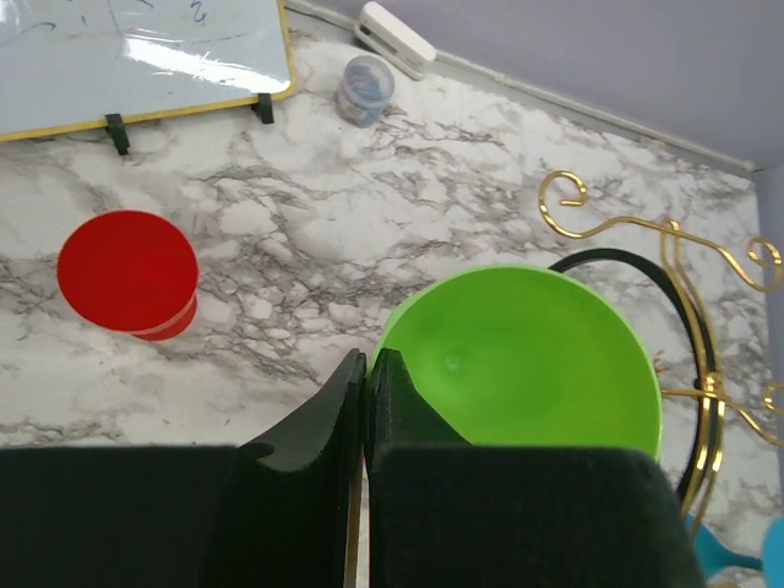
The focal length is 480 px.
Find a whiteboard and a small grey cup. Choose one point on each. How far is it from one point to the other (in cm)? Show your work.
Whiteboard: at (135, 55), depth ≈ 44.4 cm
Small grey cup: at (365, 88), depth ≈ 53.1 cm
Gap across the image ≈ 21.0 cm
Depth gap = 53.1 − 44.4 = 8.7 cm
Straight-line distance = √(gap across the image² + depth gap²) = √(21.0² + 8.7²) = 22.7 cm
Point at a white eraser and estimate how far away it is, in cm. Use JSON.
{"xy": [395, 31], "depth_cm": 57.9}
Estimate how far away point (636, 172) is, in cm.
74.1
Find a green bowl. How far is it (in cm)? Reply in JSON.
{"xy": [527, 355], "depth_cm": 18.0}
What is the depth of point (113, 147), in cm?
47.7
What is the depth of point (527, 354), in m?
0.179
